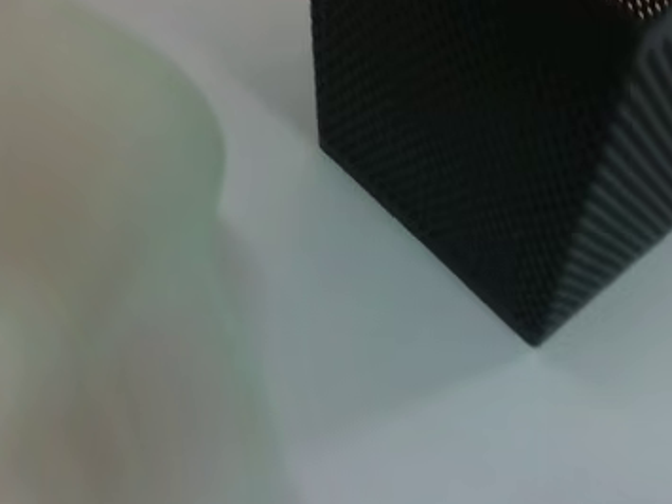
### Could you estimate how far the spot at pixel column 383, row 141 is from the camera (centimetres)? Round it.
23 centimetres

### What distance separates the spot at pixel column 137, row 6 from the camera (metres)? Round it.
0.28 metres

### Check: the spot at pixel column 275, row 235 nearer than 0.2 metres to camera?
nope

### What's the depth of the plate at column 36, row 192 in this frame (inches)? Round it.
9 inches

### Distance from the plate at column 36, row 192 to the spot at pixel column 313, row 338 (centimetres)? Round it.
6 centimetres

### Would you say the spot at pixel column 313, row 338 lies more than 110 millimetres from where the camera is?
yep

